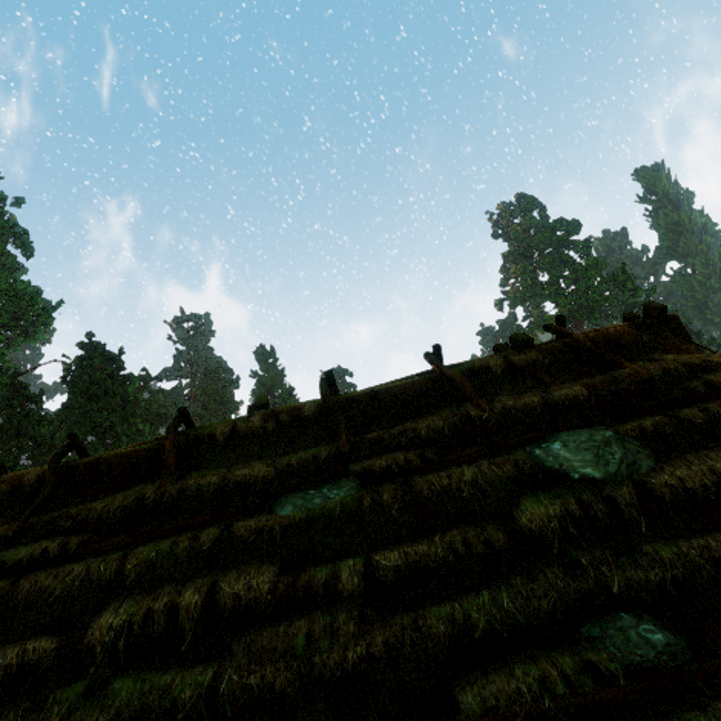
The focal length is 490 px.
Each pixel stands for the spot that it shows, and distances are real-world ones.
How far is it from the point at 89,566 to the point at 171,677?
184cm

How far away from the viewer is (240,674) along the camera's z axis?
3.42 m

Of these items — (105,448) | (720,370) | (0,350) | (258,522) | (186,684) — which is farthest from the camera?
(105,448)

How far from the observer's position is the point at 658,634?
10.3 ft

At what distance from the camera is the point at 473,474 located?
4.91 m

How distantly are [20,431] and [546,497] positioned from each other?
149ft

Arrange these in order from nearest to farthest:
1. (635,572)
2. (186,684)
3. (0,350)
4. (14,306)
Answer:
(186,684) < (635,572) < (0,350) < (14,306)

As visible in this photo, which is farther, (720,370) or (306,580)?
(720,370)

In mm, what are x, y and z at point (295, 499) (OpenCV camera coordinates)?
(-691, 1471, 5120)

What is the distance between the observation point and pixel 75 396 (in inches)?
1803

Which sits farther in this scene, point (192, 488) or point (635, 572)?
point (192, 488)

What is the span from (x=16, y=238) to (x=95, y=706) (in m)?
75.3

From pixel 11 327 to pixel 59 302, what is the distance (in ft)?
21.2

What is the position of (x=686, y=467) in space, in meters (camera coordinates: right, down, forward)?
(2.88, 0.95, 4.45)

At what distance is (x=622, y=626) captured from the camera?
3234mm

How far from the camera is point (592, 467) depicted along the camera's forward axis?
178 inches

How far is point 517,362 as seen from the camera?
7040 mm

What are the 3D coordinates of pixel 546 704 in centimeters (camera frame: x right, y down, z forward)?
(103, 192, 274)

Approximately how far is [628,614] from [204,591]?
10.6 feet

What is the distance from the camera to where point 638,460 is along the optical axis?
180 inches

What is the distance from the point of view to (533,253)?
81265mm

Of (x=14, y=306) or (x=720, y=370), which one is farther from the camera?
(x=14, y=306)

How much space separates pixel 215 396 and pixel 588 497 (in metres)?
63.5
